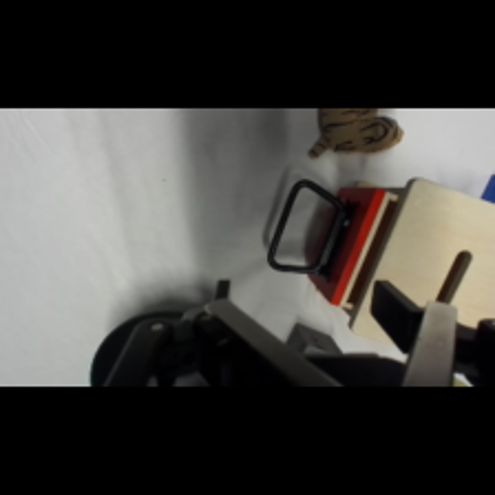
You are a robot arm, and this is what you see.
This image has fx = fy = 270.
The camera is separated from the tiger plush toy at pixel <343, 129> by 28.0 centimetres.
